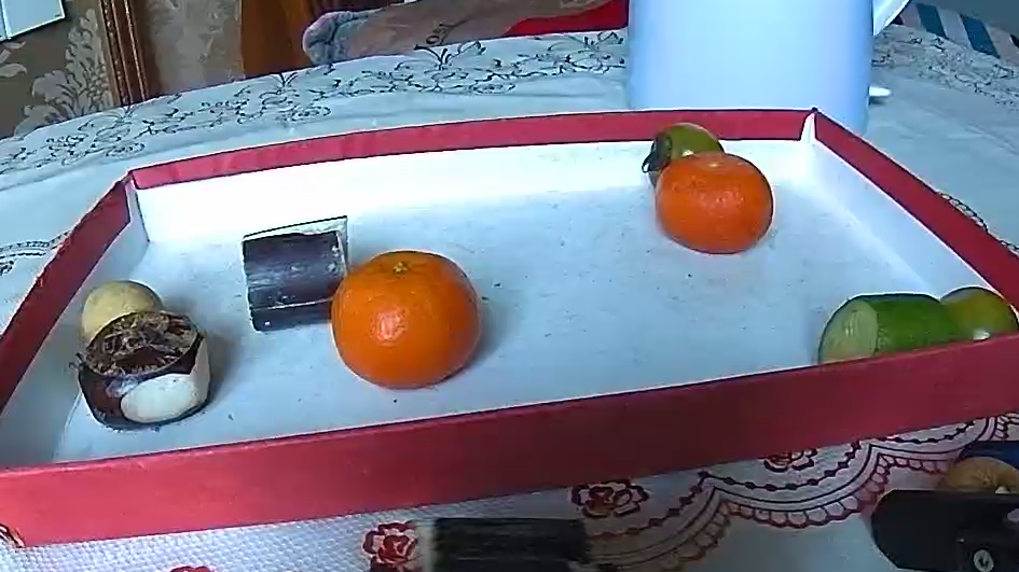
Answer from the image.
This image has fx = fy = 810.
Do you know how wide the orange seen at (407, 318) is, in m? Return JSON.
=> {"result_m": 0.042}
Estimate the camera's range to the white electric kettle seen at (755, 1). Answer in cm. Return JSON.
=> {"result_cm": 37.3}
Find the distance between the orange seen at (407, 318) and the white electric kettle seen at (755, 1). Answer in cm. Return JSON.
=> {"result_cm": 29.0}
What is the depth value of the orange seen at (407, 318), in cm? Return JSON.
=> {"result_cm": 21.7}
